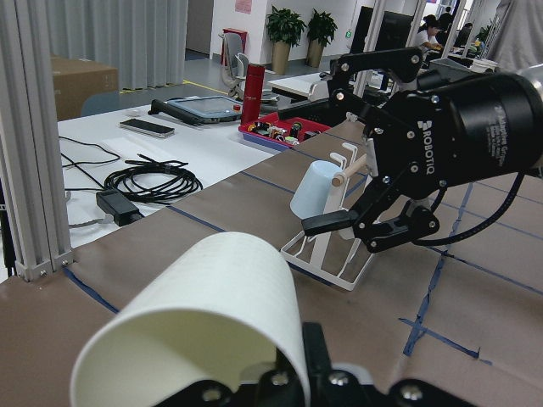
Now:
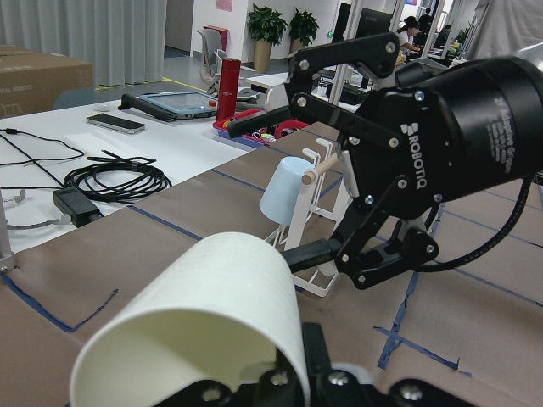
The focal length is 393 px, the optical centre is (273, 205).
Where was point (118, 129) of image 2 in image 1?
[149, 133]
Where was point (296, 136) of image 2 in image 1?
[319, 138]
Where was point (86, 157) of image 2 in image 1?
[122, 160]
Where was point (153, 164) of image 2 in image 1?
[185, 166]
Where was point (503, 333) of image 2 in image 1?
[522, 326]
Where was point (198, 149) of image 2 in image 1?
[226, 152]
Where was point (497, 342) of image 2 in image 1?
[516, 334]
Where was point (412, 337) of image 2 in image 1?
[435, 328]
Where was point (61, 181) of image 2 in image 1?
[101, 183]
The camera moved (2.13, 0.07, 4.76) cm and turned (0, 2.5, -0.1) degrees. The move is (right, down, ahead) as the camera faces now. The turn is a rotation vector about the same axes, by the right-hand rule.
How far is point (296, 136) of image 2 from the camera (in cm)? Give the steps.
In image 1: (319, 138)
Lens distortion: small
Without the rotation = (319, 138) rotated by (0, -2.5, 0.1) degrees = (302, 138)
Shift in x = 302 - 296 = 6 px, too small to triangulate
Estimated depth ≈ 121.4 cm
